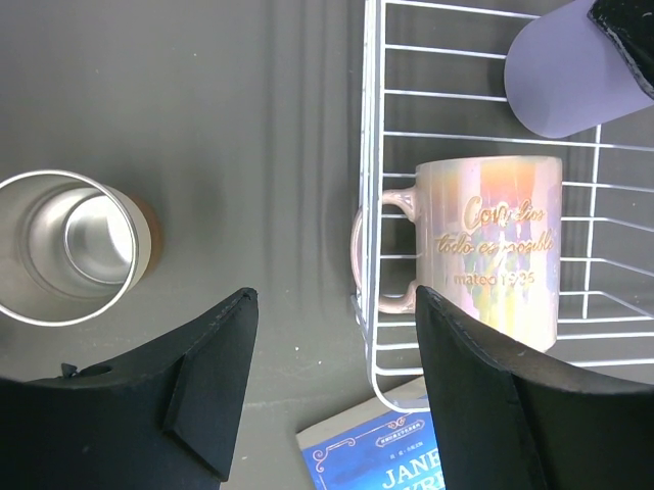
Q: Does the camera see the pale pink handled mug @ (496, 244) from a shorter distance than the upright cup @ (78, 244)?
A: yes
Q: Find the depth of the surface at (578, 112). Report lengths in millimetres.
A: Somewhere near 260 millimetres.
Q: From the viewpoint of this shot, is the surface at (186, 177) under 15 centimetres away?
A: no
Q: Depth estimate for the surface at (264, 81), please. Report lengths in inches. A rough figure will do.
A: Around 11 inches.
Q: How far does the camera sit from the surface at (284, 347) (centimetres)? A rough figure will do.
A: It's roughly 30 centimetres from the lens.
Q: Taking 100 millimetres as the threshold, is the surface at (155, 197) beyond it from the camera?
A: yes
